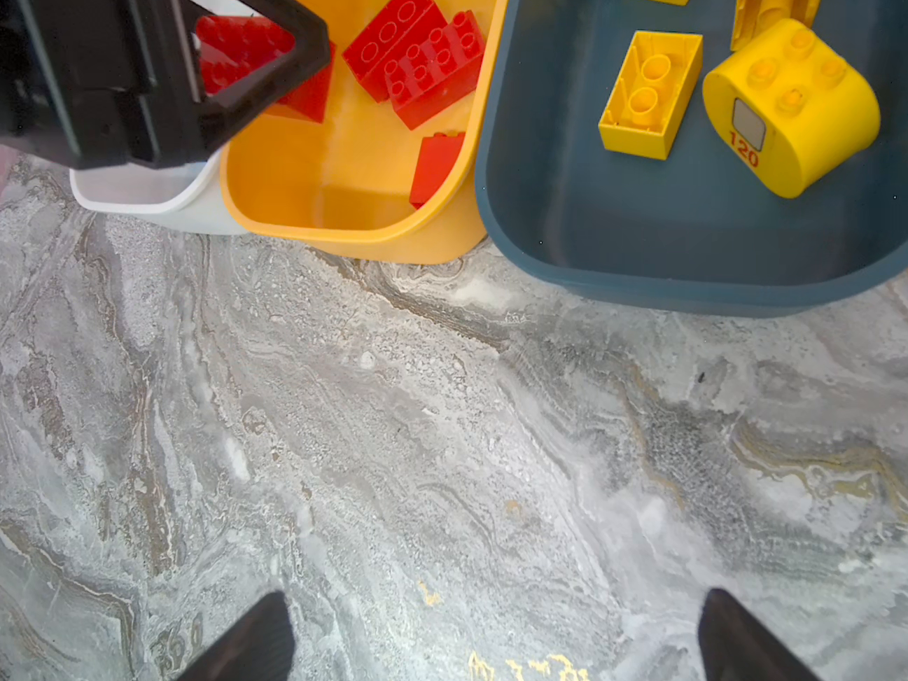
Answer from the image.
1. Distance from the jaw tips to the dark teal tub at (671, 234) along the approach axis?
16.1 cm
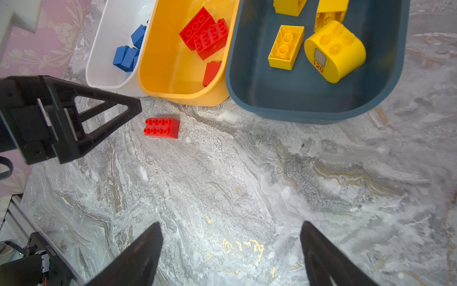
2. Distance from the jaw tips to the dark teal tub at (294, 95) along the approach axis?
16.0 cm
